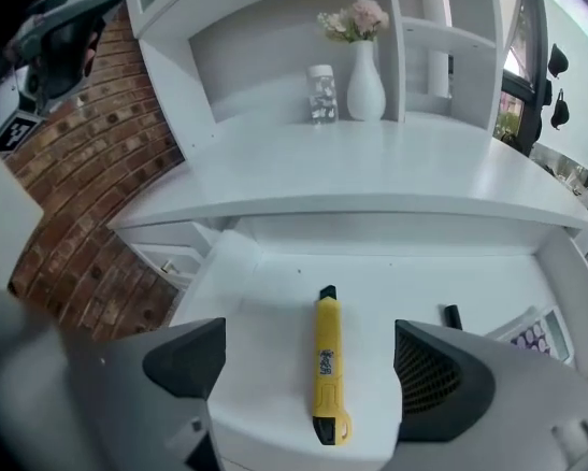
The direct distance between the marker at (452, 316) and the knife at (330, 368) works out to 14.5 cm.
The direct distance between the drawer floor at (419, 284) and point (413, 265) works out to 3.0 cm.
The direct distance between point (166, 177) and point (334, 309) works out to 54.8 cm.
